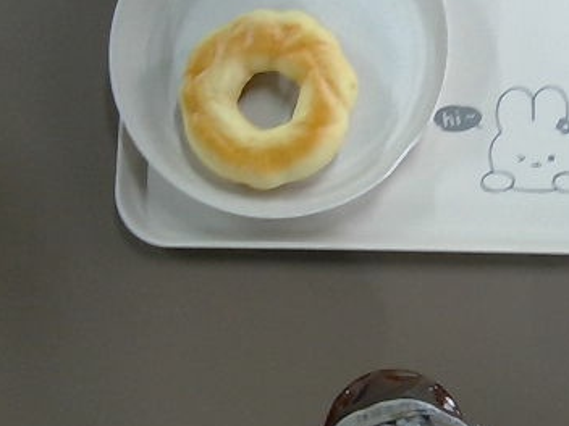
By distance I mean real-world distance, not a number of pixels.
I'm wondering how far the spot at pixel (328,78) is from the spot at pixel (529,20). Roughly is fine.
about 13 cm
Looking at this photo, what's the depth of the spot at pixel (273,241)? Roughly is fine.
about 45 cm
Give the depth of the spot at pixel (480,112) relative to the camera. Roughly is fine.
about 44 cm
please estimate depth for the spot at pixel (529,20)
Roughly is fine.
about 43 cm
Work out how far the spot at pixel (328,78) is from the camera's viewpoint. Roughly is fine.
about 42 cm
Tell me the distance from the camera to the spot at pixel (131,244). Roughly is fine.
about 47 cm
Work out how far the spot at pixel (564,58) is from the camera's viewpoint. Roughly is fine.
about 43 cm
